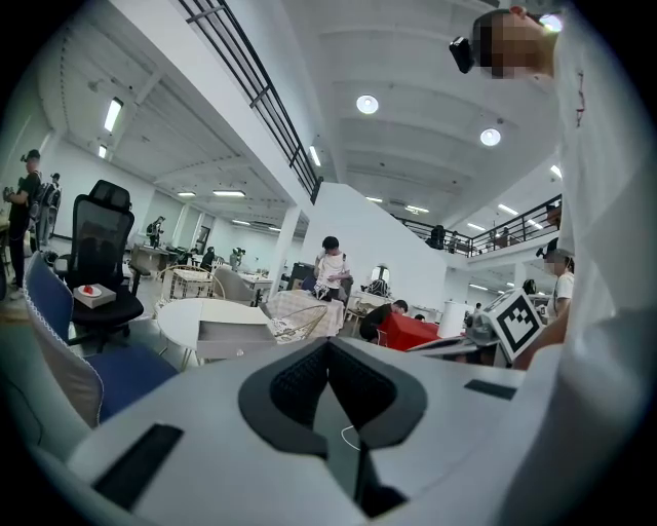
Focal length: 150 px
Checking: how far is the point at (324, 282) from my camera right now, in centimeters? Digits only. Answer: 208.7
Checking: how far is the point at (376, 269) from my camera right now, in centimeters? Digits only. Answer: 390.6
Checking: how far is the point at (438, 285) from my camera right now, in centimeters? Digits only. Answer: 357.6
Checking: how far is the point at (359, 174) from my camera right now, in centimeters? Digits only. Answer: 658.4
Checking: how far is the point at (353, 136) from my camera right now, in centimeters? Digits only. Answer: 468.6
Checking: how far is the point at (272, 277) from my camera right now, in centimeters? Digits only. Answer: 341.6
